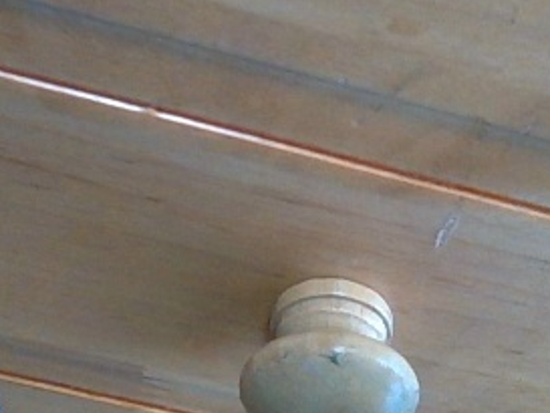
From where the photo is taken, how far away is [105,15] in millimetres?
94

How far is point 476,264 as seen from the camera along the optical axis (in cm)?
11.7

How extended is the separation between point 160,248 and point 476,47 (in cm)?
5.5

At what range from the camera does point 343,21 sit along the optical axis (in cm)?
9.2

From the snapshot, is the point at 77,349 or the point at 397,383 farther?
the point at 77,349

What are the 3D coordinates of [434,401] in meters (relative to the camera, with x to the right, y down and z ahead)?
(0.028, 0.035, 0.143)

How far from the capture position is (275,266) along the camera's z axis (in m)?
0.121

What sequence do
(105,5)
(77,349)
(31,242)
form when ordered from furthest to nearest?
(77,349) > (31,242) > (105,5)

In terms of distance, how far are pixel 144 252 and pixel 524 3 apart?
0.211 ft

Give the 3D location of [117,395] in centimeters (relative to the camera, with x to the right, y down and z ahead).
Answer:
(-3.0, 3.7, 15.3)

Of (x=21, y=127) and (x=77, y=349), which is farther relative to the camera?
(x=77, y=349)

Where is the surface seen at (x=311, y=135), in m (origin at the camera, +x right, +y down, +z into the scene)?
(0.005, -0.009, 0.104)

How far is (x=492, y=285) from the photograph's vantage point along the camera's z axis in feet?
0.393

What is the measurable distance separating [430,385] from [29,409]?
0.261ft

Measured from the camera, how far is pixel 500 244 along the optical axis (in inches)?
4.47

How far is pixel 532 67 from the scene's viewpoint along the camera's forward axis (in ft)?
0.308

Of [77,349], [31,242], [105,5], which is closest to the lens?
[105,5]

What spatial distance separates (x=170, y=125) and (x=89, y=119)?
11mm

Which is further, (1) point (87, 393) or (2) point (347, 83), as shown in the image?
(1) point (87, 393)

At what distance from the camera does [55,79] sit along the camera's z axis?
0.331 ft

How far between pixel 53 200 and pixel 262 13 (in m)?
0.044

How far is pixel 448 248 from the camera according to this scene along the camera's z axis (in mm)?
115

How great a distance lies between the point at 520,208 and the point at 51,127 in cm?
6.3
